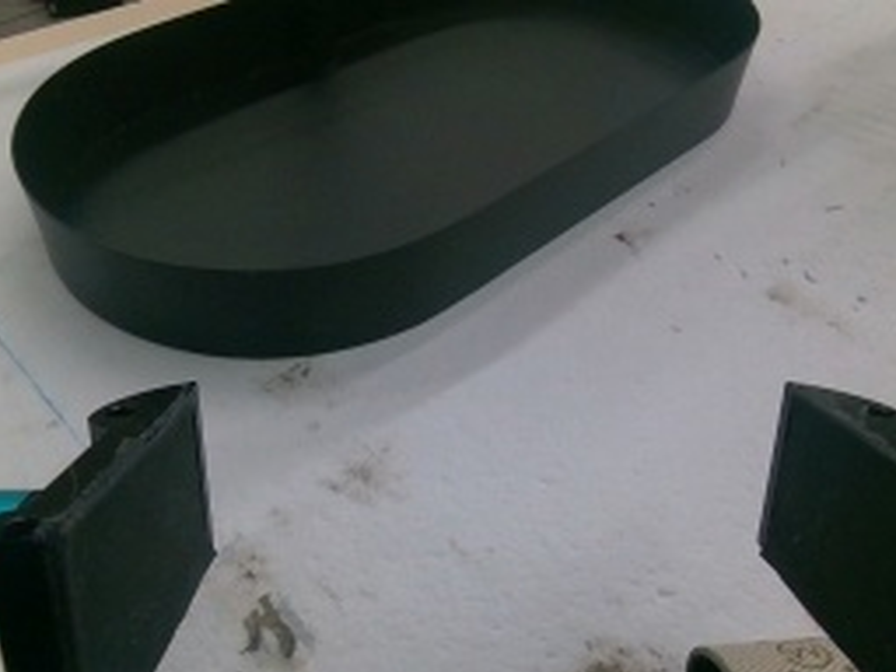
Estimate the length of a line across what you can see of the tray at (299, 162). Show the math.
True size ≈ 20.4 cm
Edges: (19, 178), (645, 178)
Size in pixels = 645 − 19 = 626 px
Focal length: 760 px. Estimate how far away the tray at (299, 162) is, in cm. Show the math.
Distance from the camera = focal length × true size ÷ size in pixels = 760 × 20.4 ÷ 626 = 24.8 cm
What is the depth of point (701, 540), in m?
0.172
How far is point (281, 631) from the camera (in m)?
0.153
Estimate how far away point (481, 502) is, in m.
0.177
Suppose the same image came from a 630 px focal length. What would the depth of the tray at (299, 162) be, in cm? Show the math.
Distance from the camera = focal length × true size ÷ size in pixels = 630 × 20.4 ÷ 626 = 20.5 cm
